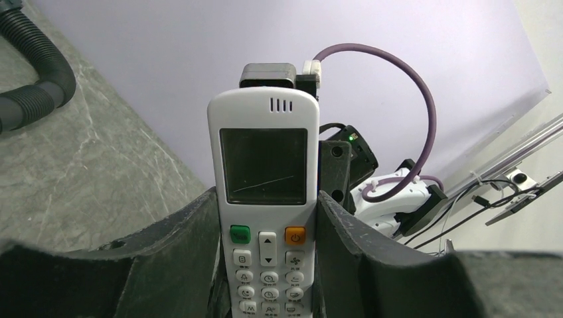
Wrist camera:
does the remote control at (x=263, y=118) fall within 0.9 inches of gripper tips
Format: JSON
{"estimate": false}
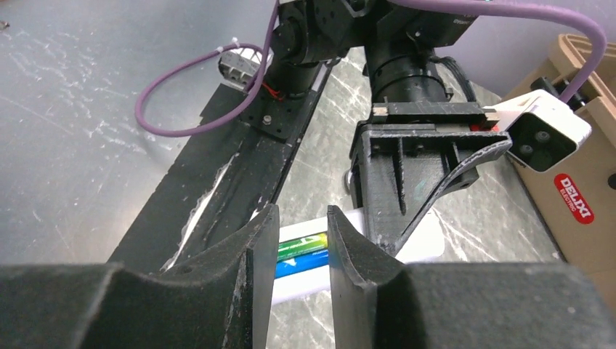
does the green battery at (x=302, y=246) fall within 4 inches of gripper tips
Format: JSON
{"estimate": true}
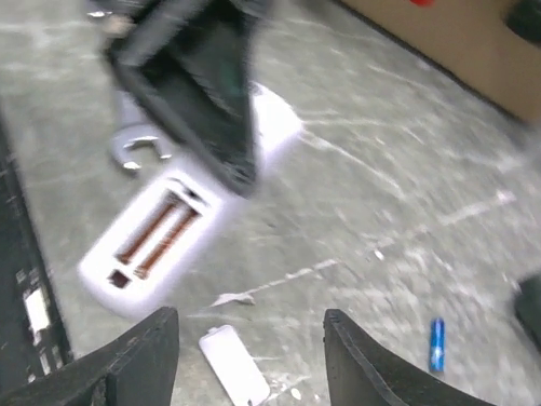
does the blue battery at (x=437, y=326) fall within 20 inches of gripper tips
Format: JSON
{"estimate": true}
